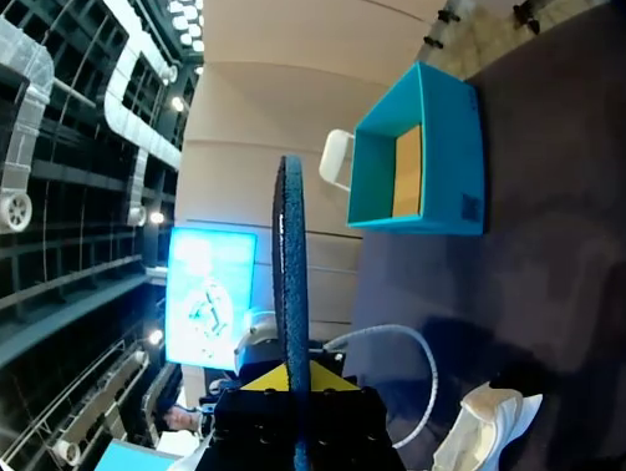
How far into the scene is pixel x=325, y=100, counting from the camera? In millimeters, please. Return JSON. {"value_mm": 2016}
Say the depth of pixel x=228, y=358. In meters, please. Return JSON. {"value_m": 1.732}
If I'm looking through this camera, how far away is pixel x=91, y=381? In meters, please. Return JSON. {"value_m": 3.206}
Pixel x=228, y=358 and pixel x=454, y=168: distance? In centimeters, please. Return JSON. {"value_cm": 190.5}
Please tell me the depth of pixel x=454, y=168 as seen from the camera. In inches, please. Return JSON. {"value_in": 14.7}
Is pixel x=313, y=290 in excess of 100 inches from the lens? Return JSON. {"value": false}
